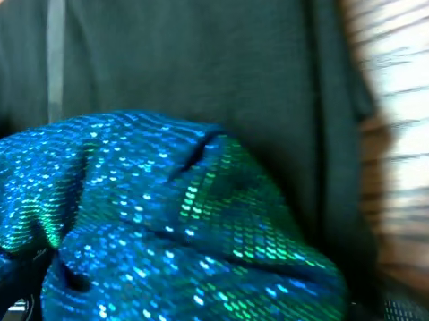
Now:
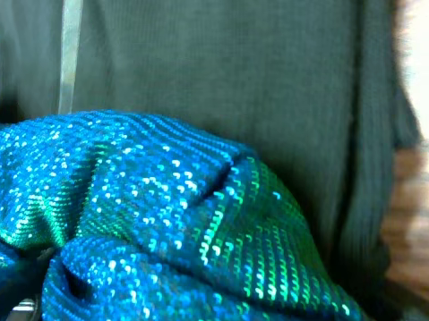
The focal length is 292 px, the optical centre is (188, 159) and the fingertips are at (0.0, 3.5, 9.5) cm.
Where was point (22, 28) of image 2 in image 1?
[10, 55]
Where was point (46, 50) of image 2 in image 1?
[34, 73]
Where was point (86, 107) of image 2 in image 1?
[74, 116]
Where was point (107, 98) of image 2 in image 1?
[94, 111]
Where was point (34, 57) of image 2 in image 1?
[23, 82]
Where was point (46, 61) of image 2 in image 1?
[34, 84]
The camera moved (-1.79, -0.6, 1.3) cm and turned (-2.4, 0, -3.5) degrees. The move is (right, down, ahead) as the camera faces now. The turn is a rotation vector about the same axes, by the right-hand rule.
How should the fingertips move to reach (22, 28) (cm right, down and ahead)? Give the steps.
Match in image 1: (10, 55)
Lens distortion: small
Corrected for the turn = (10, 55) rotated by (2.4, 0, 3.5) degrees = (14, 30)
Shift in x = 14 − 22 = -8 px, too small to triangulate
Depth by eye ≈ 24.6 cm
Right of the camera ≈ -14.1 cm
Down from the camera ≈ -11.3 cm
From the fingertips = (right, down, depth) − fingertips = (-14.1, -11.3, 24.6) − (0.0, 3.5, 9.5) = (-14.1, -14.8, 15.1) cm
Between the fingers? no
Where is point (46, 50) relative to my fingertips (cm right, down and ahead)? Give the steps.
Match in image 1: (34, 73)
Lens distortion: small
Corrected for the turn = (34, 73) rotated by (2.4, 0, 3.5) degrees = (38, 50)
Shift in x = 38 − 46 = -8 px, too small to triangulate
Depth by eye ≈ 22.3 cm
Right of the camera ≈ -11.0 cm
Down from the camera ≈ -8.5 cm
From the fingertips = (right, down, depth) − fingertips = (-11.0, -8.5, 22.3) − (0.0, 3.5, 9.5) = (-11.0, -12.0, 12.8) cm
Between the fingers? no
